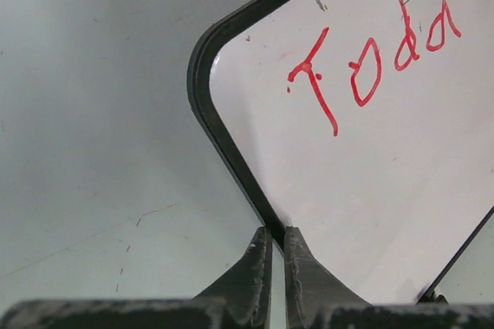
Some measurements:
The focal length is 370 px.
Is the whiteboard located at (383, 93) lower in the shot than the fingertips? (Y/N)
N.
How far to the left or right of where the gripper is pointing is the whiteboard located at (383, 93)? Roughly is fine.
44 millimetres right.
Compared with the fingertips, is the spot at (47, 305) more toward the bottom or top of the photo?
Bottom.
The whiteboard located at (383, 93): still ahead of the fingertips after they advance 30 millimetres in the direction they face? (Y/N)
Y.
